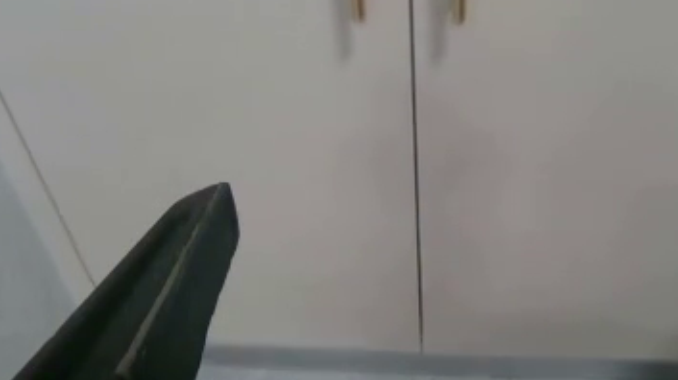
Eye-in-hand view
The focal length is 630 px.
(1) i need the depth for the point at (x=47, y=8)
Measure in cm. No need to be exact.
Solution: Close to 59 centimeters.
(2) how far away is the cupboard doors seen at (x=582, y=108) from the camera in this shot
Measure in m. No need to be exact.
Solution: Maybe 0.56 meters.
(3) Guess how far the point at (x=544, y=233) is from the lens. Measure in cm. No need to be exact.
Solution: Looks like 65 centimeters.
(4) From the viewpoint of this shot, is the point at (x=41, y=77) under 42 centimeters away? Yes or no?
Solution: No
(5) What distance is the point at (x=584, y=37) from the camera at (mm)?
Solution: It's roughly 519 millimeters from the lens.
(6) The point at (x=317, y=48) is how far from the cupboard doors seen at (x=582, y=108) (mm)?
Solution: About 246 millimeters, straight-line.
